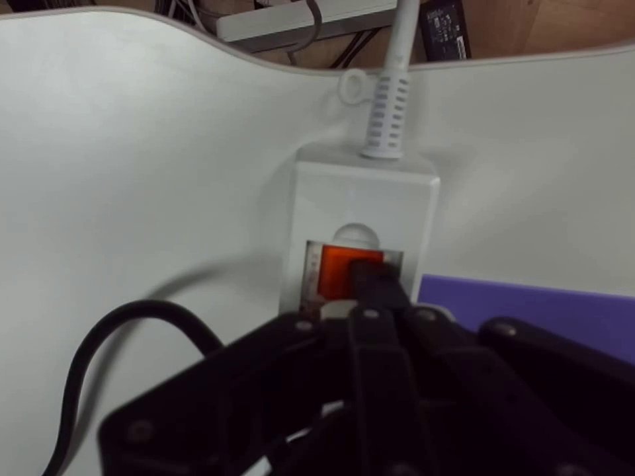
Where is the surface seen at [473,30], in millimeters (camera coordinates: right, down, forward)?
(269, -361, 865)

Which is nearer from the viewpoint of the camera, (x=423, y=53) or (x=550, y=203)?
(x=550, y=203)

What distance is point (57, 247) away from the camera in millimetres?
209

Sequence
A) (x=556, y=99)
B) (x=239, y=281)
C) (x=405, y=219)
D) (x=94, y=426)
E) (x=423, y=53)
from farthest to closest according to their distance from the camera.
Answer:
(x=423, y=53), (x=94, y=426), (x=239, y=281), (x=556, y=99), (x=405, y=219)

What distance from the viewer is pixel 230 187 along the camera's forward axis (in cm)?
19.8

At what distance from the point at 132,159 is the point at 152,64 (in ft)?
0.127

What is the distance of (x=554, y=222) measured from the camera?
20.2cm

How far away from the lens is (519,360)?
116mm

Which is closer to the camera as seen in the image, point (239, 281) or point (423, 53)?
point (239, 281)

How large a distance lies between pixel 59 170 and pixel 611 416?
0.668 feet

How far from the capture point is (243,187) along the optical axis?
19.8 centimetres

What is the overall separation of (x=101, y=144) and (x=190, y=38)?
0.056m

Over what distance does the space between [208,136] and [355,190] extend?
0.070 metres

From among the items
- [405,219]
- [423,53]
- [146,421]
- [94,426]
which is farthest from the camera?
[423,53]

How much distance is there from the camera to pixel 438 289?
0.213 metres

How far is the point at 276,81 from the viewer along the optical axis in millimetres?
184

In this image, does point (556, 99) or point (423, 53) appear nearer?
point (556, 99)

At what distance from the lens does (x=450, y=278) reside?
0.693 ft

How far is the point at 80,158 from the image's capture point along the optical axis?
195mm

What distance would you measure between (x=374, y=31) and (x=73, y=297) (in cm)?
77.5

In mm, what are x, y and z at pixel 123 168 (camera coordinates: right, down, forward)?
(-81, -29, 196)

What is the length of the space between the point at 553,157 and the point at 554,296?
6.0 cm

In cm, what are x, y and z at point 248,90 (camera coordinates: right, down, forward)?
(-2.7, -5.7, 18.5)
